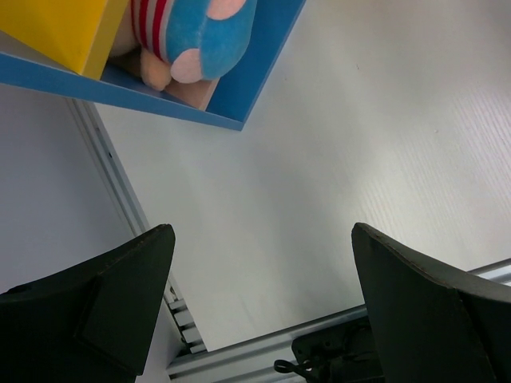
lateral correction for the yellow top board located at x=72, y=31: 9 cm left
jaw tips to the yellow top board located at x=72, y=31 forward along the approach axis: 7 cm
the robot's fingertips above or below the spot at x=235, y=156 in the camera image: below
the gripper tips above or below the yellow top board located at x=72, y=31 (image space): below
